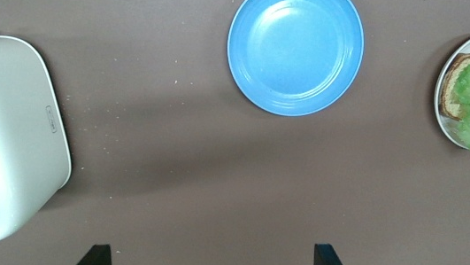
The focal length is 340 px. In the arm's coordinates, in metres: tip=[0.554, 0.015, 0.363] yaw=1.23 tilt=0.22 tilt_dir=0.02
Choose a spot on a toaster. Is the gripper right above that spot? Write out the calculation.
Toaster: pixel (12, 136)
Going straight down, the gripper lands at: (208, 93)
Offset right in the image ≈ -0.214 m
Offset up in the image ≈ -0.009 m
Image right, in the arm's axes = (cos(yaw), sin(yaw)) = (cos(1.23), sin(1.23)) = (0.334, 0.942)
Image up, in the arm's axes = (-sin(yaw), cos(yaw)) = (-0.942, 0.334)
Move = offset right × image right + offset up × image up = -0.214 × (0.334, 0.942) + (-0.009) × (-0.942, 0.334) = (-0.063, -0.205) m
Goal = tip + move = (0.554, 0.015) + (-0.063, -0.205) = (0.491, -0.190) m
Distance to move = √((-0.063)² + (-0.205)²) = 0.214 m
Lined up (within 0.02 m)? 0.214 ≥ 0.02, so no
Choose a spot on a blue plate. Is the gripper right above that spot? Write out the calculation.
Blue plate: pixel (295, 45)
Going straight down, the gripper lands at: (208, 93)
Offset right in the image ≈ 0.129 m
Offset up in the image ≈ 0.067 m
Image right, in the arm's axes = (cos(yaw), sin(yaw)) = (cos(1.23), sin(1.23)) = (0.334, 0.942)
Image up, in the arm's axes = (-sin(yaw), cos(yaw)) = (-0.942, 0.334)
Move = offset right × image right + offset up × image up = 0.129 × (0.334, 0.942) + 0.067 × (-0.942, 0.334) = (-0.020, 0.144) m
Goal = tip + move = (0.554, 0.015) + (-0.020, 0.144) = (0.534, 0.159) m
Distance to move = √((-0.020)² + 0.144²) = 0.145 m
Lined up (within 0.02 m)? 0.145 ≥ 0.02, so no
